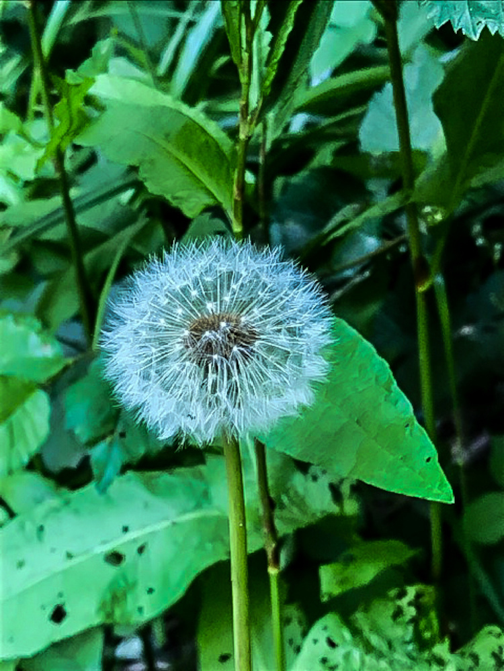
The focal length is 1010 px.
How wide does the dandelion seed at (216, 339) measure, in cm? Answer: 4.5 cm
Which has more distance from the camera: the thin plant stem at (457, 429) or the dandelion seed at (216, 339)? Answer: the thin plant stem
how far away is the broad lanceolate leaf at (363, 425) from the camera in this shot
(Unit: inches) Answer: 7.6 in
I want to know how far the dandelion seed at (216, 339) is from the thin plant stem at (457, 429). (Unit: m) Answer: 0.089 m
